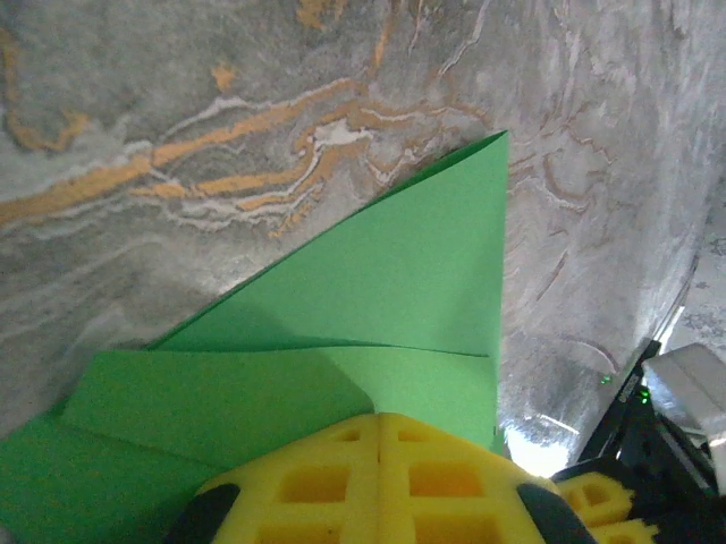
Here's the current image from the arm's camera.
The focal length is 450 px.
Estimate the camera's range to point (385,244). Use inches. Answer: 3.1 inches.
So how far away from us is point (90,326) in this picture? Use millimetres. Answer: 46 millimetres.
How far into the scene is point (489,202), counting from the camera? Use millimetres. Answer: 101 millimetres.
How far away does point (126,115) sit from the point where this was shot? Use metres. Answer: 0.043 metres.
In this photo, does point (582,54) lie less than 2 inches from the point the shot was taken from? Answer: No.
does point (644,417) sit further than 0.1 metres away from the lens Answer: Yes.
